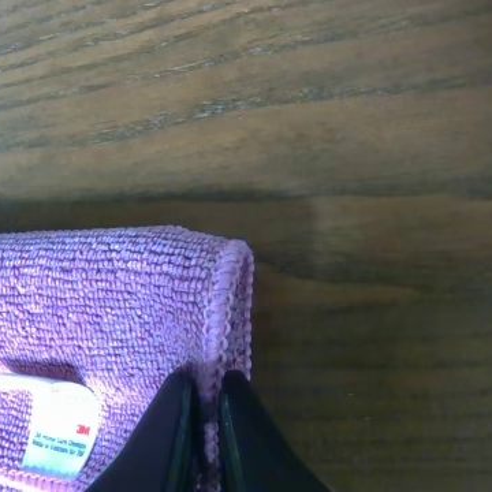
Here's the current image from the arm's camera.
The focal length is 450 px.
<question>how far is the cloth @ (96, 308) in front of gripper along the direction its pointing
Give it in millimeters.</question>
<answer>Around 17 millimeters</answer>
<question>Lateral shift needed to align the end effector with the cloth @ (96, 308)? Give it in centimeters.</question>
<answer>Left: 2.4 centimeters</answer>
